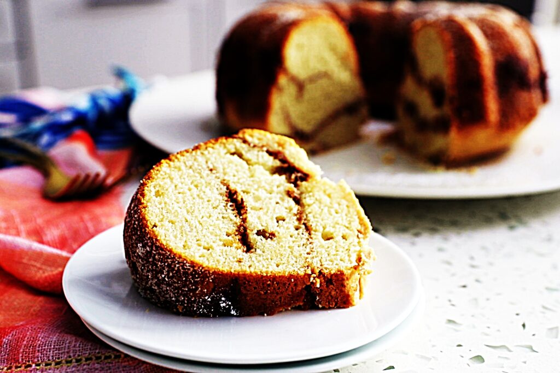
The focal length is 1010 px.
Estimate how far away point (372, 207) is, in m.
0.64
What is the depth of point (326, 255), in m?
0.46
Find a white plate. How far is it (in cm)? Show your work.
Pixel: (233, 334)
Edges: (68, 301), (404, 318)
Size in pixels = √((404 − 68)² + (318 − 301)²) = 336 px
Actual size ≈ 14.5 cm
Distance from the camera = focal length × actual size / size in pixels = 1010 × 14.5 / 336 = 43.6 cm
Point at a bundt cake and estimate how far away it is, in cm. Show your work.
Pixel: (245, 231)
Edges: (125, 223), (367, 240)
Size in pixels = √((367 − 125)² + (240 − 223)²) = 243 px
Actual size ≈ 11.1 cm
Distance from the camera = focal length × actual size / size in pixels = 1010 × 11.1 / 243 = 46.1 cm
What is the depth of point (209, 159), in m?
0.50
